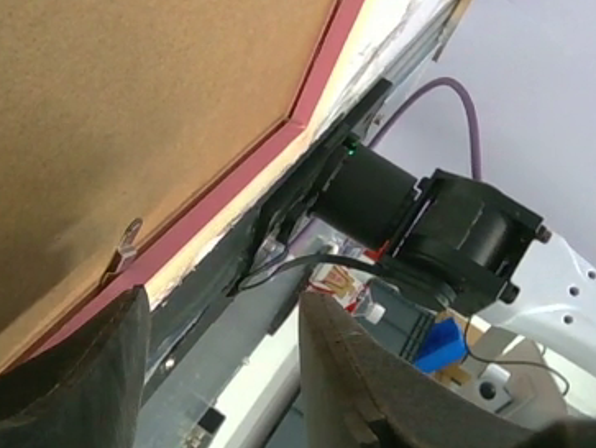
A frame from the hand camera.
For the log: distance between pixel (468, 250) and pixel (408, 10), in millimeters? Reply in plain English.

The Euclidean distance from pixel (468, 250) to pixel (408, 10) measures 160 mm.

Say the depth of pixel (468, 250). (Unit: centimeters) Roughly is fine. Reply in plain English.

Measured from the camera, pixel (468, 250) is 42 cm away.

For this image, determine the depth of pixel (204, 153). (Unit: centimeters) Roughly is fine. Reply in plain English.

Seen from the camera, pixel (204, 153) lies at a depth of 18 cm.

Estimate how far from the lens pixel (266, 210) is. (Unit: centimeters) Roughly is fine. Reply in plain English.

Pixel (266, 210) appears at a camera distance of 39 cm.

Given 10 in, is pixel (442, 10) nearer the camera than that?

No

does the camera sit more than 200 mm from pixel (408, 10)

Yes

